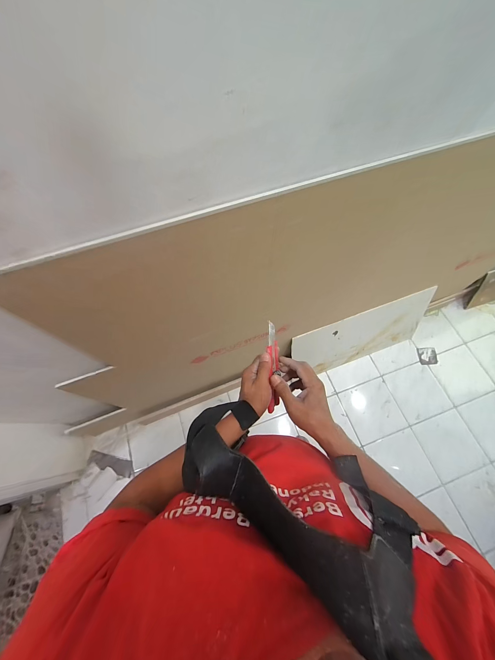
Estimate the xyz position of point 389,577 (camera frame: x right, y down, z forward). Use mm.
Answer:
(111, 194, 193)

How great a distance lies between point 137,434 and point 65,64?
141.3 cm

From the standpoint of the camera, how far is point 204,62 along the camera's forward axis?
0.266m

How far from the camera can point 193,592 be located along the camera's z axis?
18.9 cm

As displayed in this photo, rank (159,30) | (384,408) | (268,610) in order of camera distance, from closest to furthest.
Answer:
1. (268,610)
2. (159,30)
3. (384,408)

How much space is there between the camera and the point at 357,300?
1.137 meters

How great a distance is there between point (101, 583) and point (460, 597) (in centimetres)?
29.2

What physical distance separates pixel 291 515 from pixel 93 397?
1229 mm

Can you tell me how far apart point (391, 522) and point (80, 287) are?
901mm

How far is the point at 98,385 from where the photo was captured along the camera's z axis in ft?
3.715

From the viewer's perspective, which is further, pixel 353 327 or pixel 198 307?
pixel 353 327

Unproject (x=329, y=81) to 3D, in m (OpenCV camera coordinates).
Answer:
(0.110, -0.334, 0.331)

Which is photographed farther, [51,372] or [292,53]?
[51,372]

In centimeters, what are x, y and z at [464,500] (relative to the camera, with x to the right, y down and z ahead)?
(110.1, 86.1, 124.9)

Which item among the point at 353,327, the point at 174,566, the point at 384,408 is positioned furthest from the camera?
the point at 384,408

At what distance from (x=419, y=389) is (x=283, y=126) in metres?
1.506

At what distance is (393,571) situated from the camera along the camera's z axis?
20.0 cm

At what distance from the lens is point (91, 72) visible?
10.35 inches

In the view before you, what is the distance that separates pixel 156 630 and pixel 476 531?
1.745 m

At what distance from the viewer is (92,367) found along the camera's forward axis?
776 millimetres

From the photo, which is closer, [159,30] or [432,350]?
[159,30]

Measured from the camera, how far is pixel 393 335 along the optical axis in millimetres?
1432

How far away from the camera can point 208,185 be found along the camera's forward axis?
0.392m
